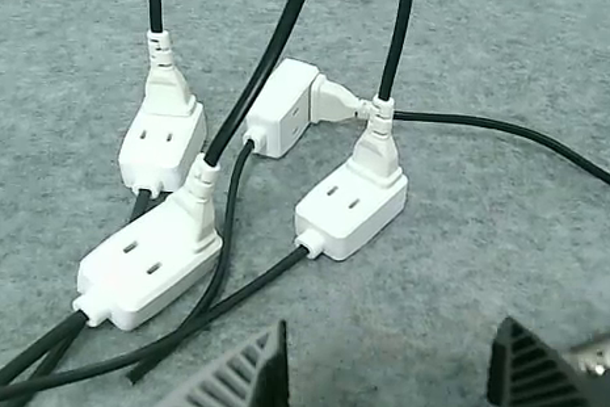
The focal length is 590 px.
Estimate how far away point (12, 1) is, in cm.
30.1
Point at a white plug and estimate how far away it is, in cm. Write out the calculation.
Location: (168, 131)
Edge pixels: (139, 109), (205, 125)
Apparent span = √((205 - 139)² + (125 - 109)²) = 68 px
True span ≈ 2.6 cm
Distance from the camera = focal length · true span / apparent span = 590 · 2.6 / 68 = 22.6 cm
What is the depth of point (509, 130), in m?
0.25
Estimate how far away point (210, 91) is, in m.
0.27
